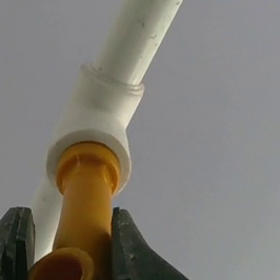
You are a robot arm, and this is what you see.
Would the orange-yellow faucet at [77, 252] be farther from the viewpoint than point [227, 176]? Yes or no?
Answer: No
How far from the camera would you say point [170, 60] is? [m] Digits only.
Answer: 0.655
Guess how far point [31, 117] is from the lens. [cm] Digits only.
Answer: 63.0
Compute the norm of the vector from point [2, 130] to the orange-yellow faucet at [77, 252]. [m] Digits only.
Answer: 0.534
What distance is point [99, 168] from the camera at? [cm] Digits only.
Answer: 19.3
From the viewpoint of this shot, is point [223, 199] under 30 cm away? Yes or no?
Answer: No
